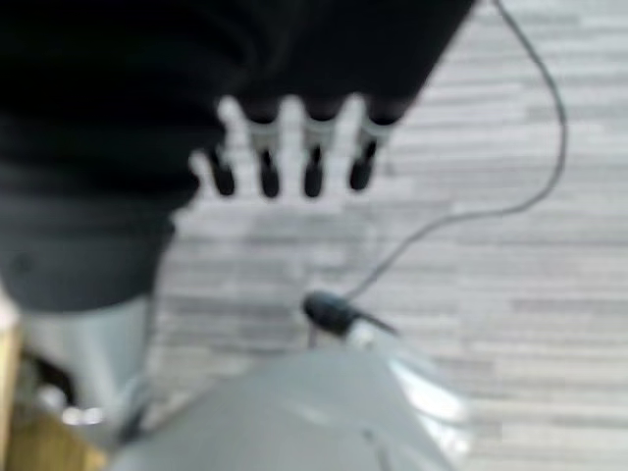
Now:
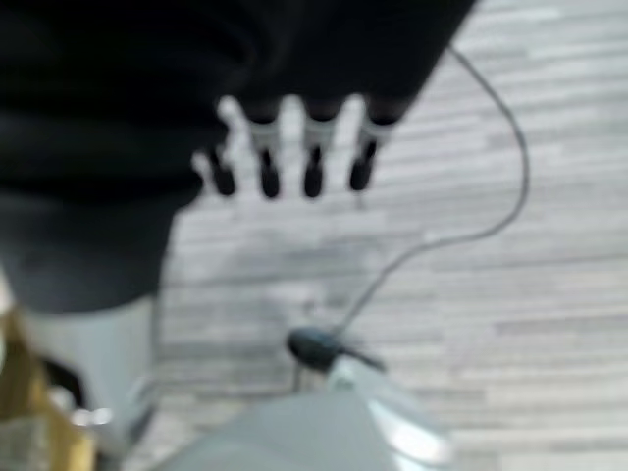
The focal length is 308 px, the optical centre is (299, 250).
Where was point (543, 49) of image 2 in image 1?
[594, 18]
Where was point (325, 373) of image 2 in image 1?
[340, 335]
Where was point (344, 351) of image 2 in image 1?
[360, 316]
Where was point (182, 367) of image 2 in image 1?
[197, 320]
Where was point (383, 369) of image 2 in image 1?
[398, 335]
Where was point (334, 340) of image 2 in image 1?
[348, 304]
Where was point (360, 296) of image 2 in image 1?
[379, 264]
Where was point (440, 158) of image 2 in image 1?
[475, 127]
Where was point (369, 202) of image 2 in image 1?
[398, 168]
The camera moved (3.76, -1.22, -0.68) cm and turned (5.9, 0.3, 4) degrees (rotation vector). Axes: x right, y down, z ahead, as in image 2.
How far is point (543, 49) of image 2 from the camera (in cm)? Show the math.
Match in image 1: (594, 18)
Lens distortion: too large to triangulate
Depth by eye ≈ 69.1 cm
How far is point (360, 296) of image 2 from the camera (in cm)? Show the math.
Match in image 1: (379, 264)
Lens distortion: small
Corrected for the turn = (379, 264) rotated by (-5.9, -0.3, -4) degrees = (380, 290)
Disparity in x = 380 − 360 = 20 px
Pixels from centre = 380 − 299 = 81 px
Depth = (focal length × move right − pixels from centre × move ahead) / disparity = (308 × 3.76 − 81 × (-0.68)) / 20 = (1158.08 − (-55.08)) / 20 = 1213.16 / 20 = 60.7 cm
